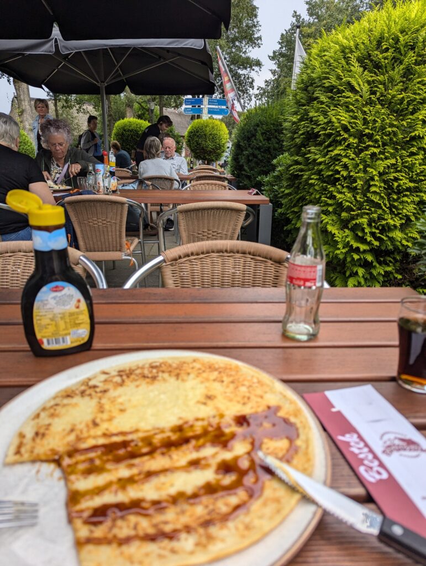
What is the depth value of the drinking glass on table at pixel (412, 344), in m? Return JSON. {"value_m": 0.618}
Say which is more distant from the camera: the spot at pixel (157, 471) or the syrup bottle at pixel (52, 285). Return JSON. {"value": "syrup bottle at pixel (52, 285)"}
Which one is closer up, the spot at pixel (51, 417) or the yellow bottle cap? Return JSON. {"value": "spot at pixel (51, 417)"}
The spot at pixel (383, 373) or the spot at pixel (92, 471): which one is farther away from the camera? Return JSON. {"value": "spot at pixel (383, 373)"}
Is the camera more than 1.2 m away from the empty bottle at pixel (305, 279)? Return JSON. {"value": false}
